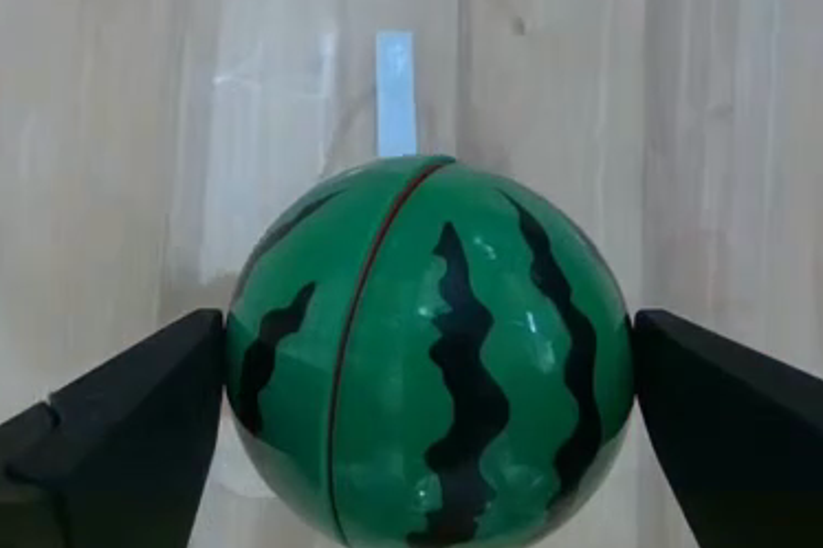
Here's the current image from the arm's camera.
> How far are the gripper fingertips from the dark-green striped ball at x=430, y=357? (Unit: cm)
2.5 centimetres
